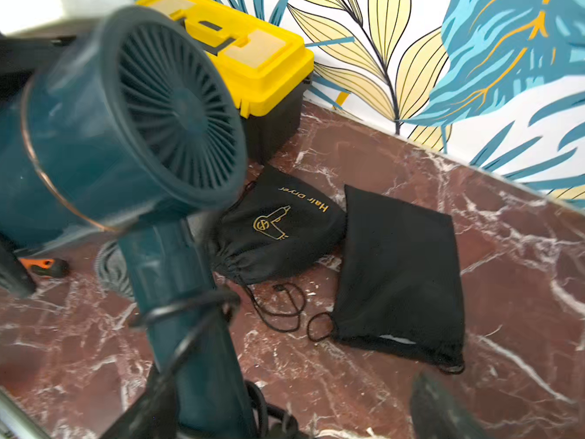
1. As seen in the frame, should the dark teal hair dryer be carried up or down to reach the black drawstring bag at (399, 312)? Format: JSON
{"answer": "down"}
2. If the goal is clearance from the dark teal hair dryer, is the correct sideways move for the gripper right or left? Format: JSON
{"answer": "right"}
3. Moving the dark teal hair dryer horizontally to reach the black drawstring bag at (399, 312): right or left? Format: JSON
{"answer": "right"}
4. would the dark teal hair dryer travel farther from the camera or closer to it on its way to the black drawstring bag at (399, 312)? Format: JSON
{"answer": "farther"}
